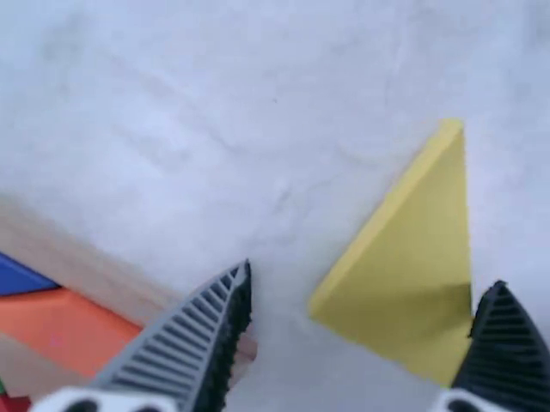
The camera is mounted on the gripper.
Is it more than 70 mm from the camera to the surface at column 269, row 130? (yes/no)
yes
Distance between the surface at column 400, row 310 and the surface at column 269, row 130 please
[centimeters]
I'd say 7.0 cm.
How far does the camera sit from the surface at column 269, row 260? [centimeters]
11.8 cm from the camera.
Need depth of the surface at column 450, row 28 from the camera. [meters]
Looks like 0.094 m.
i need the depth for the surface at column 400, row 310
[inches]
Estimated at 4.8 in.
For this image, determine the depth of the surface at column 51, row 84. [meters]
Approximately 0.102 m.
